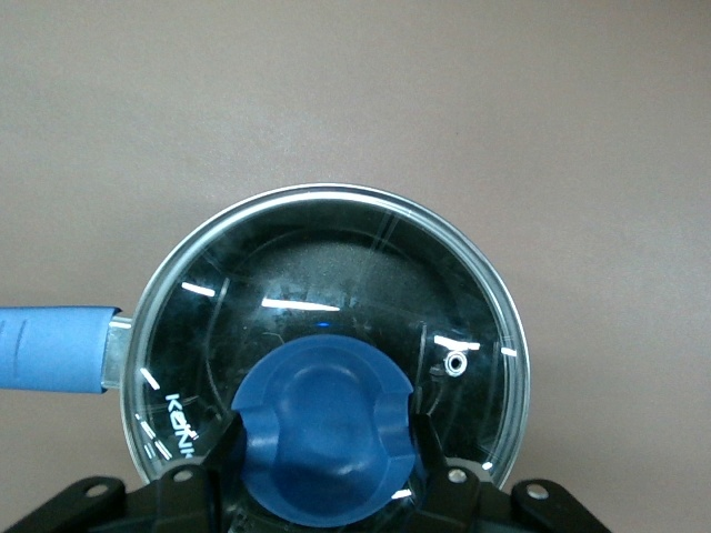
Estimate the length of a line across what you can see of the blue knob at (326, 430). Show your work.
Physical size ~ 5.3 cm
Endpoints: (247, 436), (410, 425)
Size in the image = sqrt((410 - 247)**2 + (436 - 425)**2) = 163 px
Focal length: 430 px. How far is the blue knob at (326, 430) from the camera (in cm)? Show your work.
Distance = focal length * physical size / size in the image = 430 * 5.3 / 163 = 14.0 cm
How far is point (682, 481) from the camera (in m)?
0.284
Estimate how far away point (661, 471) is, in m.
0.283
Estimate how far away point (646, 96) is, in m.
0.277
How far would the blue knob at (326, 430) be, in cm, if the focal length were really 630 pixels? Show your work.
Distance = focal length * physical size / size in the image = 630 * 5.3 / 163 = 20.5 cm
